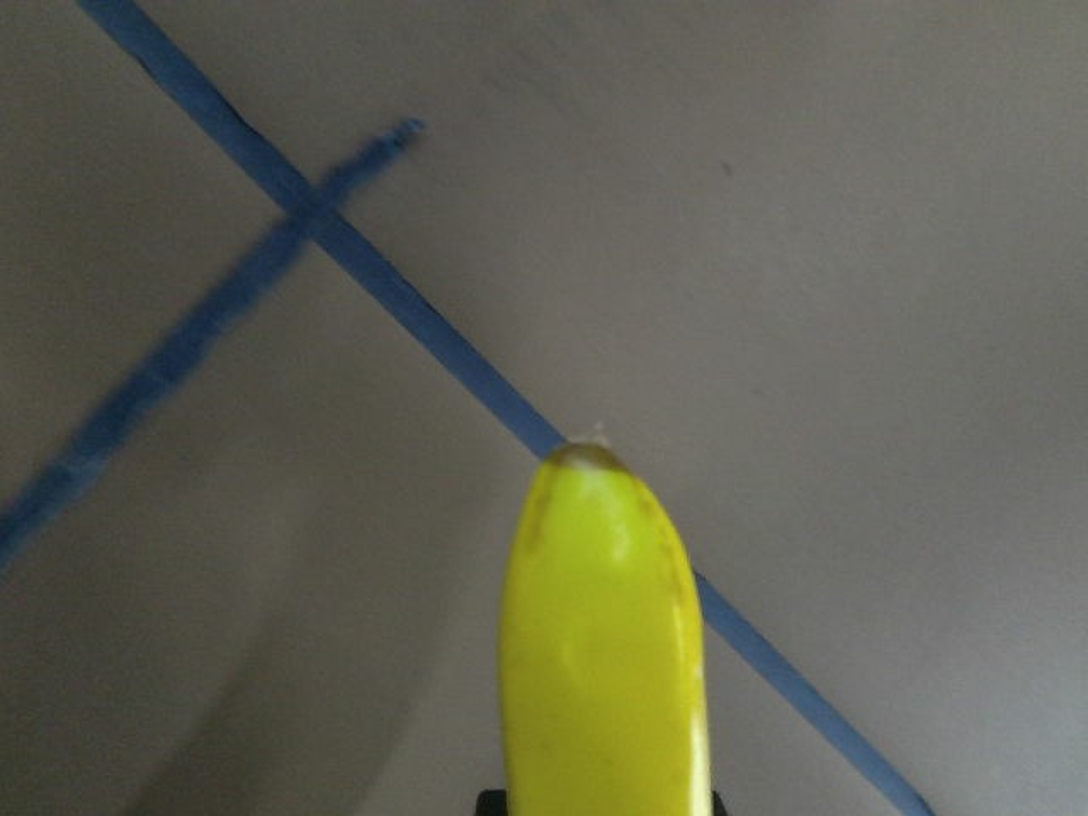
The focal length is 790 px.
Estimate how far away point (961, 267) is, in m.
0.303
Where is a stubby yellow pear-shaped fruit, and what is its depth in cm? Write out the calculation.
Pixel: (602, 624)
Edges: (500, 635), (700, 627)
Size in pixels = √((700 − 500)² + (635 − 627)²) = 200 px
True size ≈ 3.8 cm
Distance = focal length × true size / size in pixels = 790 × 3.8 / 200 = 15.0 cm
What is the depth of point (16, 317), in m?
0.175
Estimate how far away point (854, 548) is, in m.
0.282
